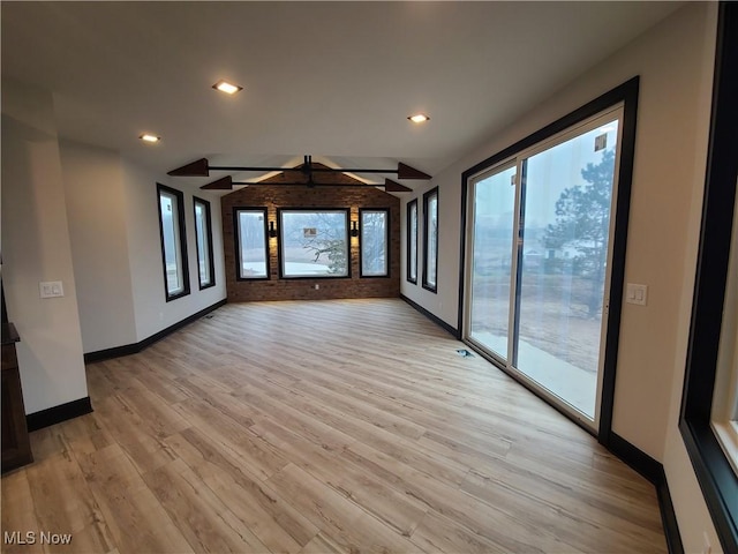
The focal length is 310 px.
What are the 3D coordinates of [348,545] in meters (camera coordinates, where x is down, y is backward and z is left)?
(1.30, -1.48, 0.10)

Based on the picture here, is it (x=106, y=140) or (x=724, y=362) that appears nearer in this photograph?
(x=724, y=362)

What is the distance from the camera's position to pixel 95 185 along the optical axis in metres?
3.71

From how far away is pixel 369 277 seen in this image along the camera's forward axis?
8188mm

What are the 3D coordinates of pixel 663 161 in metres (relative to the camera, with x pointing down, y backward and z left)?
(-0.66, -1.74, -1.68)

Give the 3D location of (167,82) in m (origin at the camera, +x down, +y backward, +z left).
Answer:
(-1.46, -2.30, 1.51)

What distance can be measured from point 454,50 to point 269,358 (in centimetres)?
369

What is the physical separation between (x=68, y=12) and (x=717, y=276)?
3.45 meters

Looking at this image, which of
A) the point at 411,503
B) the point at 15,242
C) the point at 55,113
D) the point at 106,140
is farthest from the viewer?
the point at 106,140

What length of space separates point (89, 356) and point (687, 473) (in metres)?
5.45

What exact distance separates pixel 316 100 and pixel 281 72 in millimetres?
483

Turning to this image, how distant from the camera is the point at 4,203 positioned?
2.24m

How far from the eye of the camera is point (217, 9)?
160 cm

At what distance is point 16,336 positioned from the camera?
2053mm

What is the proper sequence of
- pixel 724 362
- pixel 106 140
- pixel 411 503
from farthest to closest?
pixel 106 140
pixel 411 503
pixel 724 362

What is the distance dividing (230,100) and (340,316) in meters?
4.32

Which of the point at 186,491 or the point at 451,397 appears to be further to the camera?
the point at 451,397

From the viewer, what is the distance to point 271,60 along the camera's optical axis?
2045 millimetres

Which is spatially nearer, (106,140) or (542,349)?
(542,349)

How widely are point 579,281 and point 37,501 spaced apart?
12.7ft

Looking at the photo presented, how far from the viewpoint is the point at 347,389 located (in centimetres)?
309

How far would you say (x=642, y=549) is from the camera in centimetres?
143

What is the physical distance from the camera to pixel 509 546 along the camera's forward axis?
1467mm
